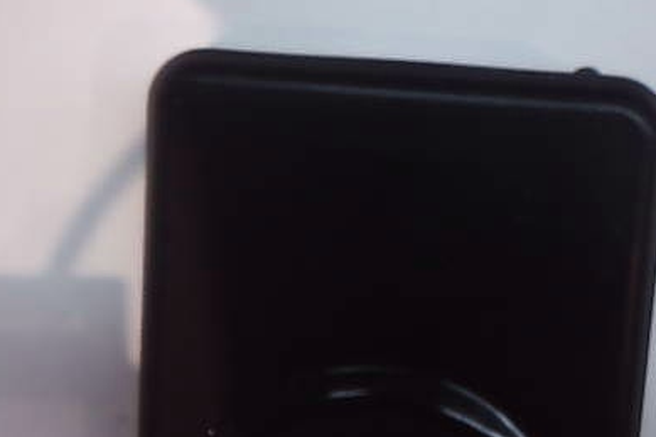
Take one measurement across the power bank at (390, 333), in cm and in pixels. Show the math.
True span: about 6.8 cm
Edges: (143, 327), (649, 341)
Span in pixels = sqrt((649 - 143)^2 + (341 - 327)^2) = 506 px
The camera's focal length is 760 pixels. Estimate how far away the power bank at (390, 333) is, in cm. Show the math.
Distance = focal length * true span / span in pixels = 760 * 6.8 / 506 = 10.2 cm
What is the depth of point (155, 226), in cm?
10.2
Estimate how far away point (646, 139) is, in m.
0.10
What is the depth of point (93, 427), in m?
0.13
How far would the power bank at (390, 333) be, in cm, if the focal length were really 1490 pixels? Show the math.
Distance = focal length * true span / span in pixels = 1490 * 6.8 / 506 = 20.0 cm
